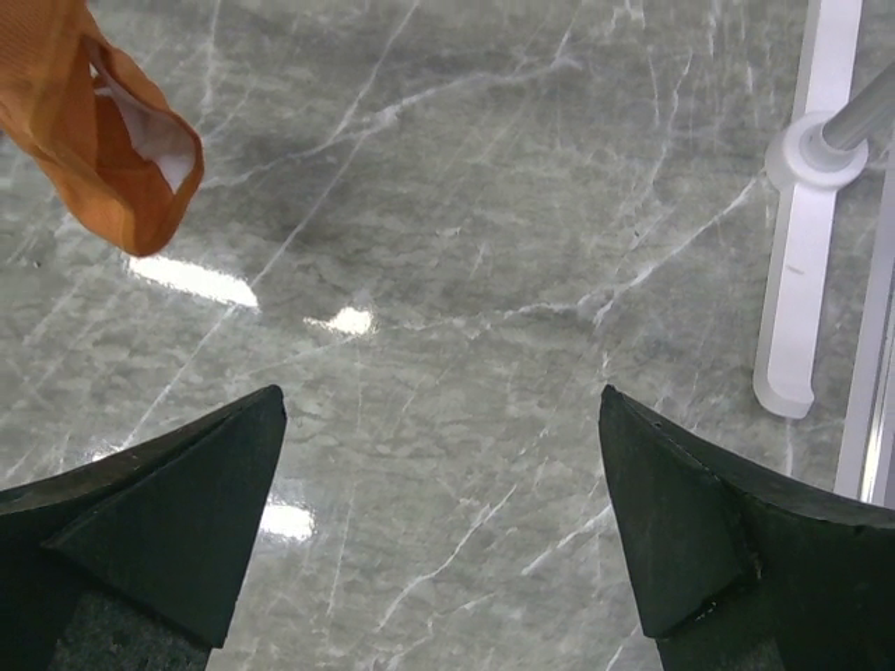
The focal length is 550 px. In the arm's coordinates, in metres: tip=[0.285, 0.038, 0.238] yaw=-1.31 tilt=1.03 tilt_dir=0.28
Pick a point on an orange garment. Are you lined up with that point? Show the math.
Orange garment: pixel (60, 56)
Where the gripper would land if lowered straight down: (466, 411)
Error right in the picture ≈ -0.134 m
Error up in the picture ≈ 0.120 m
Picture right, in the arm's axes = (cos(yaw), sin(yaw)) = (cos(-1.31), sin(-1.31)) = (0.258, -0.966)
Picture up, in the arm's axes = (-sin(yaw), cos(yaw)) = (0.966, 0.258)
Move = error right × picture right + error up × picture up = -0.134 × (0.258, -0.966) + 0.120 × (0.966, 0.258) = (0.081, 0.160) m
Target = tip + move = (0.285, 0.038) + (0.081, 0.160) = (0.366, 0.198) m
Length of the move = √(0.081² + 0.160²) = 0.179 m
Lined up (within 0.02 m)? 0.179 ≥ 0.02, so no
